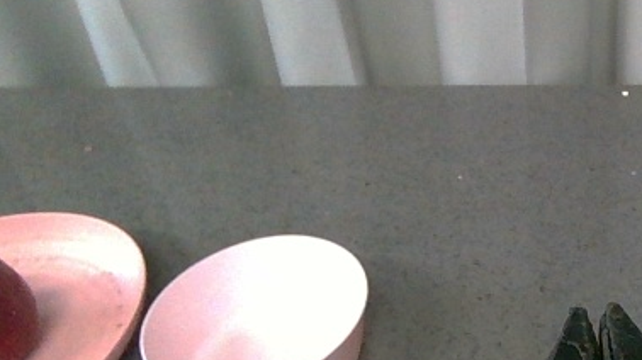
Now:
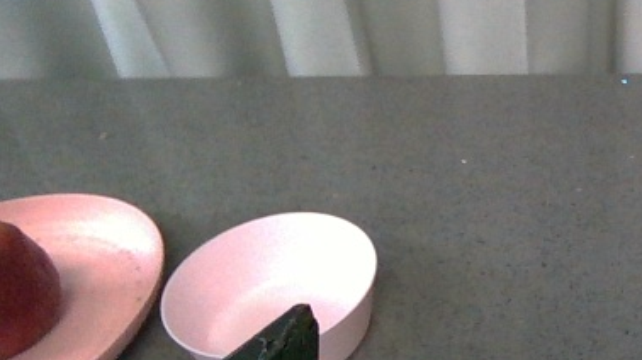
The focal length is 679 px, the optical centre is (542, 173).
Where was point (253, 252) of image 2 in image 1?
[239, 277]
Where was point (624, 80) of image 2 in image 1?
[625, 92]
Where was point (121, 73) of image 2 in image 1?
[109, 82]
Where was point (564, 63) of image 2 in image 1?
[564, 74]
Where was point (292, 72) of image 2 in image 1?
[285, 81]
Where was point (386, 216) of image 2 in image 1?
[379, 235]
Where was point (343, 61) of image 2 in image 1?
[337, 70]
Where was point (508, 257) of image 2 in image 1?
[505, 280]
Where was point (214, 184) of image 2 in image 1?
[202, 200]
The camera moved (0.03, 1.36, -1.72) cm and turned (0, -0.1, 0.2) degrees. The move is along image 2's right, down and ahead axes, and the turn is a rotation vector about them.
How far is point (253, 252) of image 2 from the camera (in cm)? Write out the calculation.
Match in image 1: (239, 277)
Lens distortion: small
Corrected for the turn = (239, 277) rotated by (0, 0.1, -0.2) degrees = (241, 278)
Parallax in y = 278 - 252 = 26 px
Pixels from centre = 278 - 173 = 105 px
Depth = (focal length · move down - pixels from centre · move ahead) / parallax = (679 · 1.36 - 105 · (-1.72)) / 26 = (923.44 - (-180.6)) / 26 = 1104.04 / 26 = 42.5 cm
